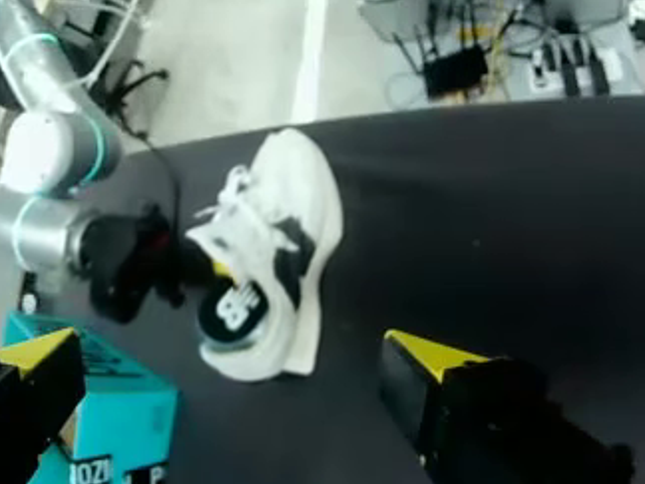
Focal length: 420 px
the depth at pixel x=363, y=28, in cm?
146.3

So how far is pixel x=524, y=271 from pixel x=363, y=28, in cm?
138.2

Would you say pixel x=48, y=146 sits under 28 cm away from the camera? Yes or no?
no

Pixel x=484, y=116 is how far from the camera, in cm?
40.1

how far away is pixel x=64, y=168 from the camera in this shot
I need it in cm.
42.9

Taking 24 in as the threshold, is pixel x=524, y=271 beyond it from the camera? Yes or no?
no

